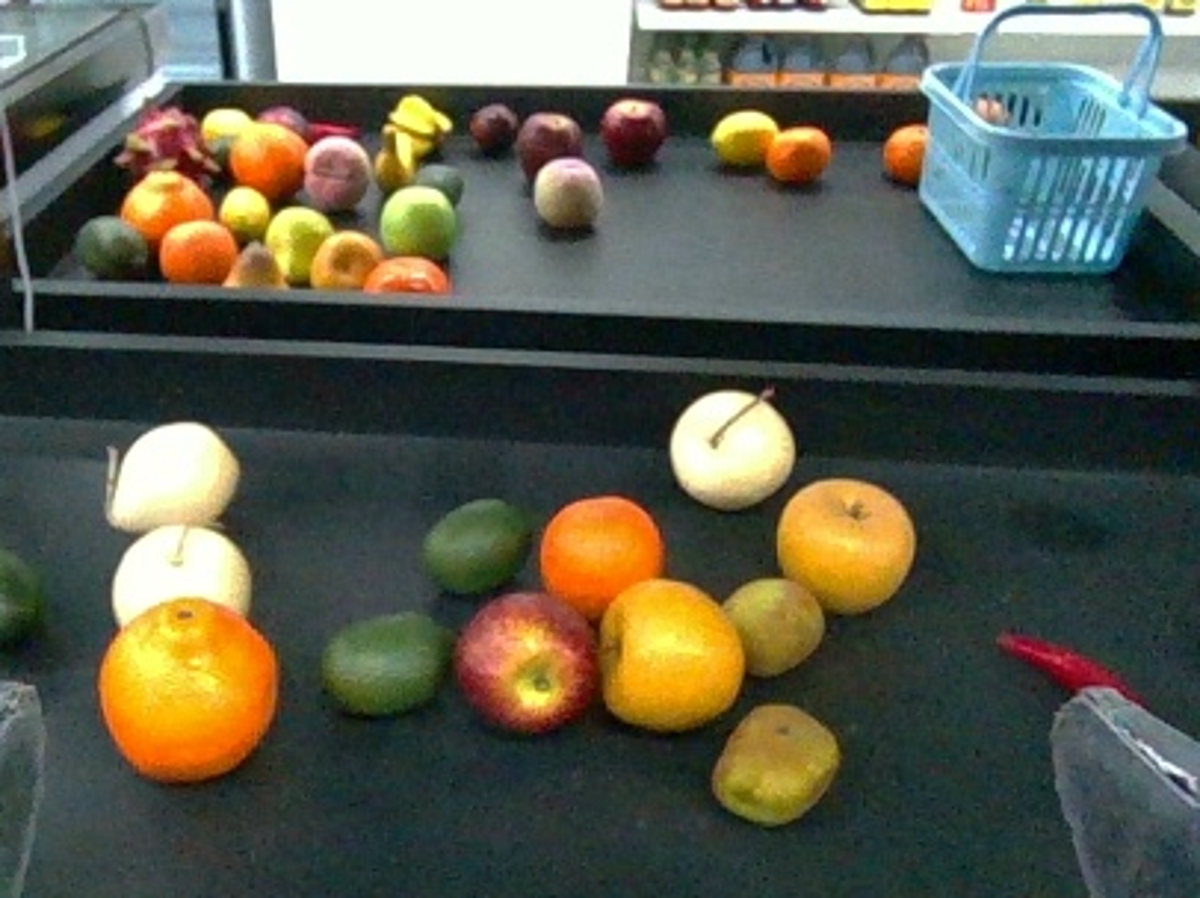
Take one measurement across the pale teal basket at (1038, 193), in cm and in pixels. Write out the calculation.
Actual size ~ 27.4 cm
Opposite edges: (929, 138), (1183, 138)
Size in the image = 1183 - 929 = 254 px
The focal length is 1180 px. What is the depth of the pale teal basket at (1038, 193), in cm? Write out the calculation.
Depth = focal length * actual size / size in the image = 1180 * 27.4 / 254 = 127.3 cm
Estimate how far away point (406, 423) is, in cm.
98.1
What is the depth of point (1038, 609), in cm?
78.0
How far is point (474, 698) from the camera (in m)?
0.674
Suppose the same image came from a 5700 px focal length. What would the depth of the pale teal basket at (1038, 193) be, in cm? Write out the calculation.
Depth = focal length * actual size / size in the image = 5700 * 27.4 / 254 = 614.9 cm
